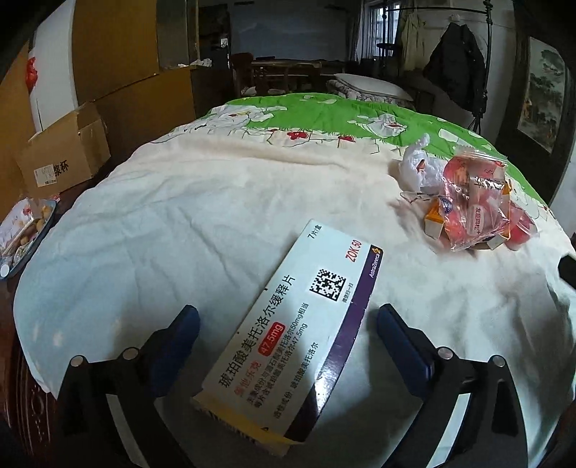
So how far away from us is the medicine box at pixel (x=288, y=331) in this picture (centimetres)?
8.2 cm
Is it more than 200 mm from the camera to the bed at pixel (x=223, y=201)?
No
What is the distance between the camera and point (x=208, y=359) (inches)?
3.5 in
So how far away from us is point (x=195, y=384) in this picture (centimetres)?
7.9 cm
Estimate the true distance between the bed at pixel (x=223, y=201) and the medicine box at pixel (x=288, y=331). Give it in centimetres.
12.2 cm
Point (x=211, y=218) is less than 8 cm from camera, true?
No
